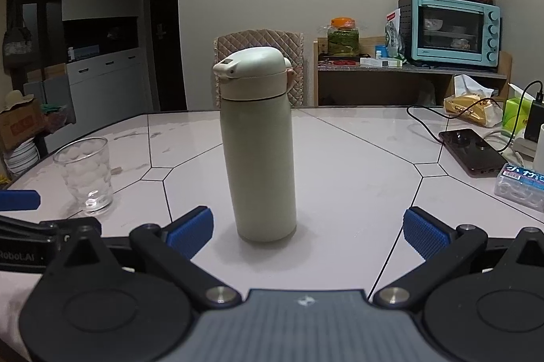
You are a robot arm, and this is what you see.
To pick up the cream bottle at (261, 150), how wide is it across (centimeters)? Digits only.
6.5
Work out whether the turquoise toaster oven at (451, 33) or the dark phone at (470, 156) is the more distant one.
turquoise toaster oven
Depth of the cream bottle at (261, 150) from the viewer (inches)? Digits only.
10.1
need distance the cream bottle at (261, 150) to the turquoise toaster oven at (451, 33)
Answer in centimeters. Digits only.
122.0
